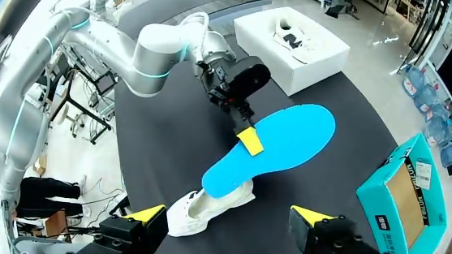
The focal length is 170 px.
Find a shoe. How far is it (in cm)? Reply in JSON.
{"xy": [190, 214], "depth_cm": 33.1}
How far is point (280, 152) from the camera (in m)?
0.24
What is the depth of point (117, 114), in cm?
68.2
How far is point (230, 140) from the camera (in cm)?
53.5
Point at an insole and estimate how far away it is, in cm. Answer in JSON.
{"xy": [294, 133], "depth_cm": 23.3}
